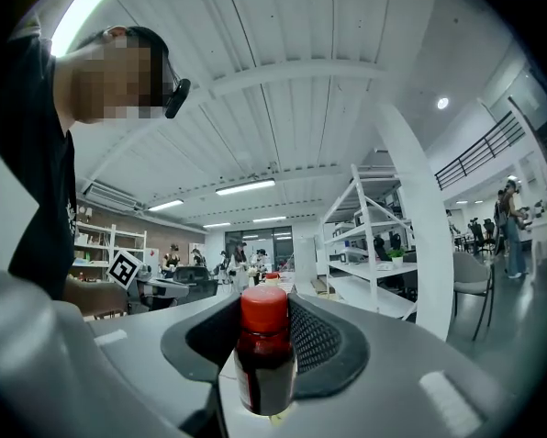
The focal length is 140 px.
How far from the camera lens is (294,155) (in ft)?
7.793

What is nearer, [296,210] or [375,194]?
[375,194]

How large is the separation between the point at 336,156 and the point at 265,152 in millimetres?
1341

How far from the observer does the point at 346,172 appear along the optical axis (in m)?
2.539

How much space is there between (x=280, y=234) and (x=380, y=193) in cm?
455.5

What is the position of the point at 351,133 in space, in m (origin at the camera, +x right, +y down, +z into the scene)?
(1.259, -1.364, 1.880)

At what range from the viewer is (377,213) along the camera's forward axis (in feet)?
4.015

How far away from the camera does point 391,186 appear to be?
129.3 centimetres

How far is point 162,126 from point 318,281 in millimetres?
5936

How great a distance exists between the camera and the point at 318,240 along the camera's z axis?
571.5cm

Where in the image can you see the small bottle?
[266,359]

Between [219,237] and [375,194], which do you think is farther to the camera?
[219,237]

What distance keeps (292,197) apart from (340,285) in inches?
109.94

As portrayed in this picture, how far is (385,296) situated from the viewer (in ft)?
4.280

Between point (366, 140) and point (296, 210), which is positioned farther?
point (296, 210)

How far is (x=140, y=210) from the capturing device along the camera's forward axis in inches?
128.21

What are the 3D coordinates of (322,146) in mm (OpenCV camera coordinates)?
(838, -1231, 2161)

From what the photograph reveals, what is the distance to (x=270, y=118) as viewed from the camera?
159.8 cm
